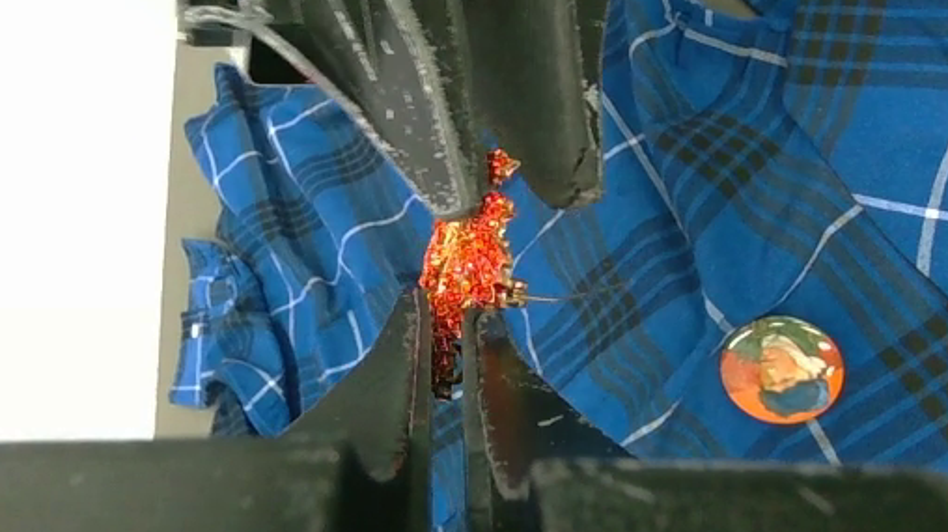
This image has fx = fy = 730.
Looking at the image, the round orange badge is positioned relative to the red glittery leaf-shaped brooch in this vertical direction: down.
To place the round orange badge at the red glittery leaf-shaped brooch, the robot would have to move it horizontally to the left in the image.
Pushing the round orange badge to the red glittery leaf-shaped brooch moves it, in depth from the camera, closer
